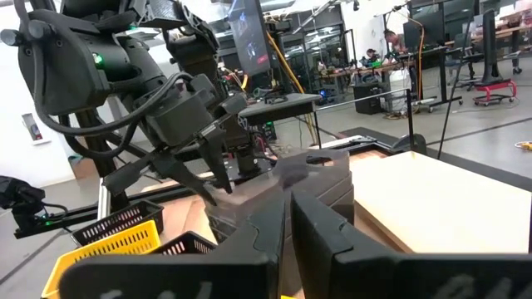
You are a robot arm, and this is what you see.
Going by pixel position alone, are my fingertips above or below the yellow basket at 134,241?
above
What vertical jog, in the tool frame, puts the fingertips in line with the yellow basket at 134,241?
down: 9.1 in
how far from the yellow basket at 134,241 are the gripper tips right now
16.1 in
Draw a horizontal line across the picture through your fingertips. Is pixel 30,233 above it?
no
